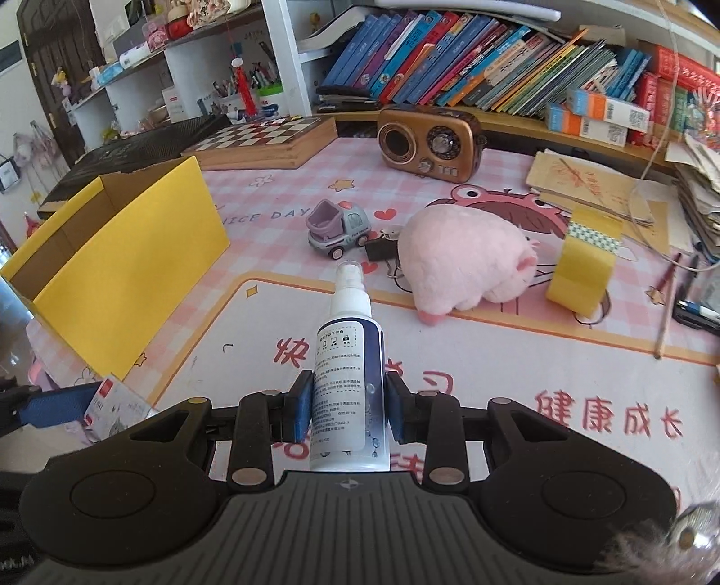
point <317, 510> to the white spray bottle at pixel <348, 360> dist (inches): 3
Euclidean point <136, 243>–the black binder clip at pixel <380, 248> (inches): 9
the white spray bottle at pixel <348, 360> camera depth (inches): 5
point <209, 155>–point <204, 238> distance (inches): 12
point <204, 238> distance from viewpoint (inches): 13
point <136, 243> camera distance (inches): 10
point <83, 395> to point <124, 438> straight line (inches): 5
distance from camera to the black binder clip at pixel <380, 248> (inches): 12
